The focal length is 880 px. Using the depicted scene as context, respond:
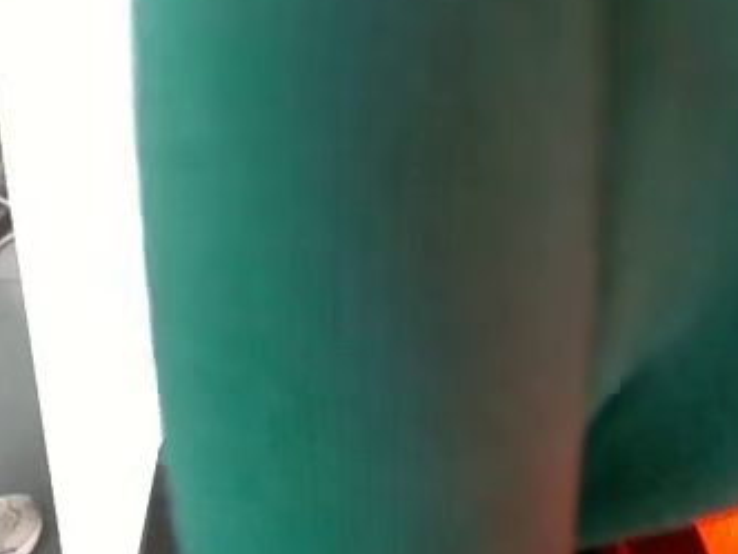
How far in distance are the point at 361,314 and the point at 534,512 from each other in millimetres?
18

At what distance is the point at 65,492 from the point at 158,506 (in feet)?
0.79

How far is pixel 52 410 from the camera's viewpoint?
0.975ft

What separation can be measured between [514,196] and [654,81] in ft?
0.04

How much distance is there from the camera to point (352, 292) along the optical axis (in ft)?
0.16

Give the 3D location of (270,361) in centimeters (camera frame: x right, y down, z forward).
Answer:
(-0.6, 0.5, 5.1)

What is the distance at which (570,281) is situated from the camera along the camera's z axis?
54 millimetres

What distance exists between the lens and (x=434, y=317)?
51 mm

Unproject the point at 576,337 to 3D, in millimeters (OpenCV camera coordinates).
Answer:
(13, 4, 55)

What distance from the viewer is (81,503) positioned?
0.28 metres

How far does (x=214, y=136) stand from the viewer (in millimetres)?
49

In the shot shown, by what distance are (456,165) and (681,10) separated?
0.02m

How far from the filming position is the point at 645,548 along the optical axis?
64 mm

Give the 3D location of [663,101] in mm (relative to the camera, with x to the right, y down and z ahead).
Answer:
(18, -11, 55)

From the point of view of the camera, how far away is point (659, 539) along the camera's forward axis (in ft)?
0.21

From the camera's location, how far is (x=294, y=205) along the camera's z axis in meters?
0.05

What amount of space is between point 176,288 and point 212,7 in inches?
0.65
